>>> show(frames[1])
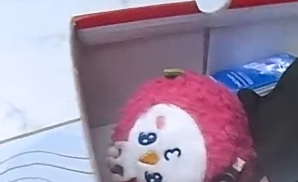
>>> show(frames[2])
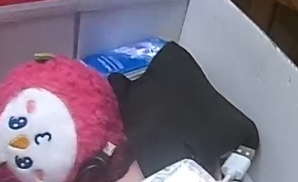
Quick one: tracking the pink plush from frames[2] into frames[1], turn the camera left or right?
Right
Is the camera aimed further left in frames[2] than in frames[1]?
No
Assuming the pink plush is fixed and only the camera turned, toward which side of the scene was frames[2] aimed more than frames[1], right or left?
Right
